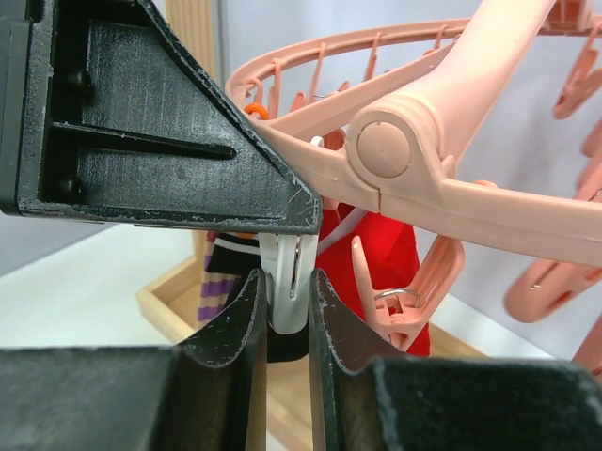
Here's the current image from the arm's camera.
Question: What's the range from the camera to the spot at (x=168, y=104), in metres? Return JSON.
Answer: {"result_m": 0.110}

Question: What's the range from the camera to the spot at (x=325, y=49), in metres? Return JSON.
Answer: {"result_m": 0.297}

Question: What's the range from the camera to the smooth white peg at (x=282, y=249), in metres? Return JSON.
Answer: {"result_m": 0.120}

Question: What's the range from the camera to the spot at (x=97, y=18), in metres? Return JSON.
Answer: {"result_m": 0.104}

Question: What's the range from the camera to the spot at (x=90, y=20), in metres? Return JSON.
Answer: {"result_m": 0.104}

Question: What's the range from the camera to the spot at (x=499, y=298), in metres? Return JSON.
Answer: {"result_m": 0.566}

